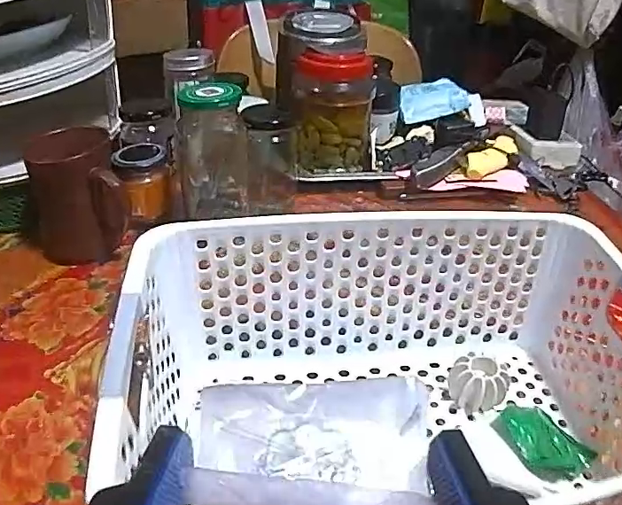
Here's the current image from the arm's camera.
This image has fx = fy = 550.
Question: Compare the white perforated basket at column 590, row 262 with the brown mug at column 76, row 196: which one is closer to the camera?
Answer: Between the white perforated basket at column 590, row 262 and the brown mug at column 76, row 196, the one that comes first in depth is the white perforated basket.

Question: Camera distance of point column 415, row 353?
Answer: The depth of point column 415, row 353 is 40.1 cm.

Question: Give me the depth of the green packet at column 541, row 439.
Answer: The z-distance from the camera to the green packet at column 541, row 439 is 32.2 cm.

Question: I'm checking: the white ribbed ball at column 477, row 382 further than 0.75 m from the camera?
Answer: No

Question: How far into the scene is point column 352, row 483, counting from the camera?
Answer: The depth of point column 352, row 483 is 11.6 cm.

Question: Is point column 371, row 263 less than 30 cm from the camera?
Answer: No

